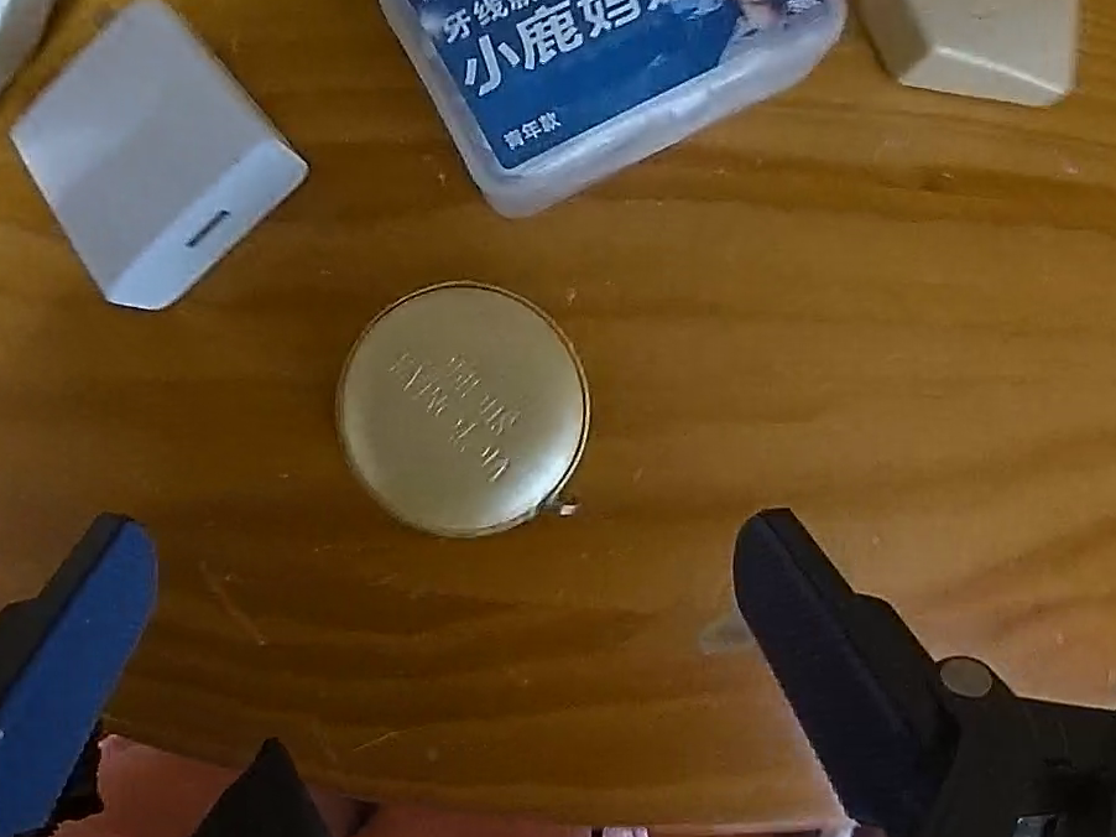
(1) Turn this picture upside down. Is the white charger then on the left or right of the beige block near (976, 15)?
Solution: Right.
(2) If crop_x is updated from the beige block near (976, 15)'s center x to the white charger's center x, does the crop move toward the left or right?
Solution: Left.
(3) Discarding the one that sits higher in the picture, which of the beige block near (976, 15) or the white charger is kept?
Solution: The white charger.
